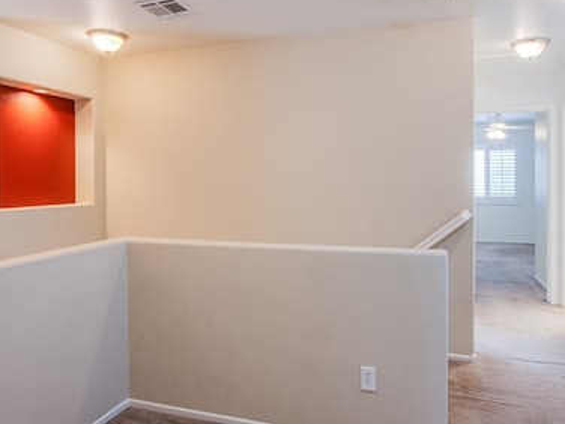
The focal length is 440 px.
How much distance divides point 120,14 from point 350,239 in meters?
2.50

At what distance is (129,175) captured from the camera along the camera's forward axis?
4.38m

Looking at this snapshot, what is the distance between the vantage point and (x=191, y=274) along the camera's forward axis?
8.50ft

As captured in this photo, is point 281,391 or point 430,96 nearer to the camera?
point 281,391

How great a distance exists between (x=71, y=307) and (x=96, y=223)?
2242mm

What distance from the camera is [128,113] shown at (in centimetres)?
432

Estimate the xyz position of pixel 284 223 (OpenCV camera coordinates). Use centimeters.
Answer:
(2, 9, 388)

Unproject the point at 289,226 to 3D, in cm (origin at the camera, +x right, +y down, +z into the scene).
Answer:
(6, 11, 387)

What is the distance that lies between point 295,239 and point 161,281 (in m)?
1.48

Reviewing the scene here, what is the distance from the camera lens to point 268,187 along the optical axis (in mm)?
3898

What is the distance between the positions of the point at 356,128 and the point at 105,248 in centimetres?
214

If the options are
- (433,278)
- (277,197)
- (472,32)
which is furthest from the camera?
(277,197)

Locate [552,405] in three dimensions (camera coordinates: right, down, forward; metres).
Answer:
(1.68, 1.19, 2.80)

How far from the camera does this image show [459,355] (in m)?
3.48

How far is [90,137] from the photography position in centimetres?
433

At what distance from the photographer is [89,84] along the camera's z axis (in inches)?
167

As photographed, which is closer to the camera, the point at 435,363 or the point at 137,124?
the point at 435,363

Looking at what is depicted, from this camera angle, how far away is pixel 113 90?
437 cm

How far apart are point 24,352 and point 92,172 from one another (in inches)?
101

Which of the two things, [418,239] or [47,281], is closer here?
[47,281]

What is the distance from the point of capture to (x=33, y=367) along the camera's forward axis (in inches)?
85.5

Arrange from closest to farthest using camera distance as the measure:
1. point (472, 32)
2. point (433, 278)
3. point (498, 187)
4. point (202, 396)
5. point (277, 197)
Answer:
point (433, 278) < point (202, 396) < point (472, 32) < point (277, 197) < point (498, 187)

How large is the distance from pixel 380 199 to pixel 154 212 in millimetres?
2194
